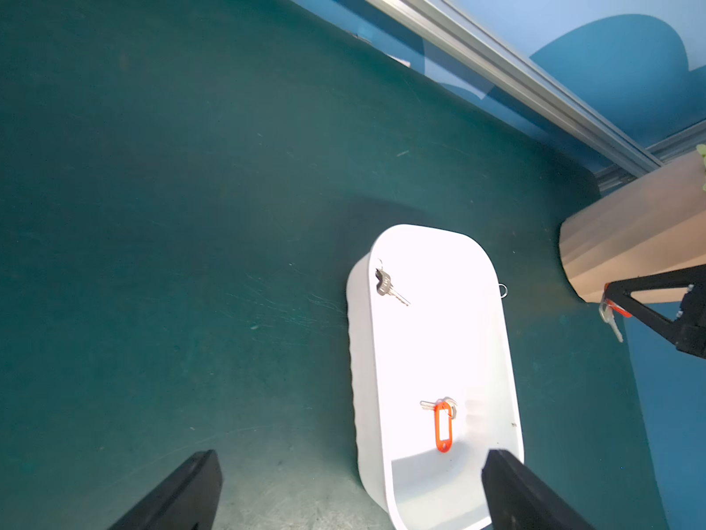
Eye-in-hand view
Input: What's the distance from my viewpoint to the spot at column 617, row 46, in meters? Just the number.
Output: 0.406
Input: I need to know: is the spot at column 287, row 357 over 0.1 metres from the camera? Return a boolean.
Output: True
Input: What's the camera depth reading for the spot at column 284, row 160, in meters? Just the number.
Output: 0.289
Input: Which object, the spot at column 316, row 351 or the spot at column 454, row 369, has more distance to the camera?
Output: spot at column 454, row 369
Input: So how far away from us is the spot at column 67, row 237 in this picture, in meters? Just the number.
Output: 0.199
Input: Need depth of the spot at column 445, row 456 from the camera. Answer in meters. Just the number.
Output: 0.301
